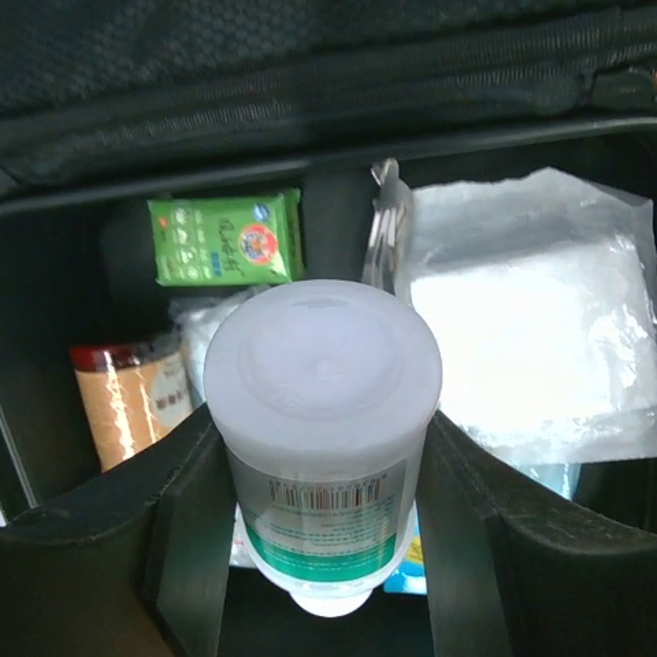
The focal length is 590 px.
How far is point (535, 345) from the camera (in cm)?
20.7
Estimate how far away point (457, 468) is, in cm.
9.7
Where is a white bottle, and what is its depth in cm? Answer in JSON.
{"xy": [322, 366], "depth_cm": 11.3}
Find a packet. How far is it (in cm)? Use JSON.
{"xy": [225, 238], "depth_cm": 22.6}
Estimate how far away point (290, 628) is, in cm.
27.3
